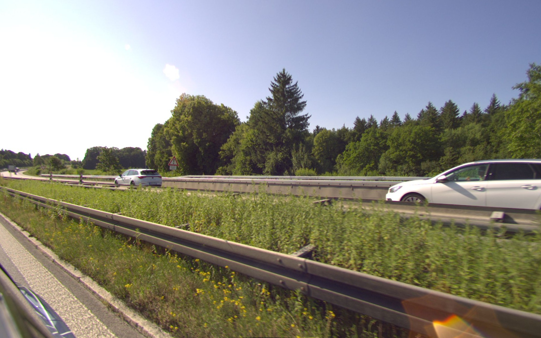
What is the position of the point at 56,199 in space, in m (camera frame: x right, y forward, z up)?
(-5.51, 7.38, -0.81)

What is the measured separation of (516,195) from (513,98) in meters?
15.2

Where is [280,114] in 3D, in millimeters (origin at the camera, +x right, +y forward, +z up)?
(2030, 39167, 7281)

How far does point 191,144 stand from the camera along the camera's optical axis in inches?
2504

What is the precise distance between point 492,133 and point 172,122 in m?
77.7

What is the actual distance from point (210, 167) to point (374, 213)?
208ft

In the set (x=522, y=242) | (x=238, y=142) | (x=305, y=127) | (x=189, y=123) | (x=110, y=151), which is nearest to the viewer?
(x=522, y=242)

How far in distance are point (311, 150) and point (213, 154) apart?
93.6 feet

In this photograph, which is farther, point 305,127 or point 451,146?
point 451,146

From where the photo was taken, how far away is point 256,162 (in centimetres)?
3955

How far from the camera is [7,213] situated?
31.4 feet

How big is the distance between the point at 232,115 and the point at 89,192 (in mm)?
64858

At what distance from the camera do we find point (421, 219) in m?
2.54

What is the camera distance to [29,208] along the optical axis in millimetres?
9548

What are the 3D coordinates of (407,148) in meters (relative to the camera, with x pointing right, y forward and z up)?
(35.74, 71.37, 4.96)

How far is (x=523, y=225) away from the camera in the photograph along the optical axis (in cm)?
201

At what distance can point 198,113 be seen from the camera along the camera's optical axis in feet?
215

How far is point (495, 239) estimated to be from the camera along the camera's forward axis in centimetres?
196

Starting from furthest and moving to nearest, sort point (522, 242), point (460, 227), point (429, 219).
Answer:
point (429, 219), point (460, 227), point (522, 242)

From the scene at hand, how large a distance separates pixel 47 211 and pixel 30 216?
1.64ft

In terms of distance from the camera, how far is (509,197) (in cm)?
606

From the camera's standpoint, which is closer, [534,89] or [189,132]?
[534,89]

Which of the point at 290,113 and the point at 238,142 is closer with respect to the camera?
the point at 290,113
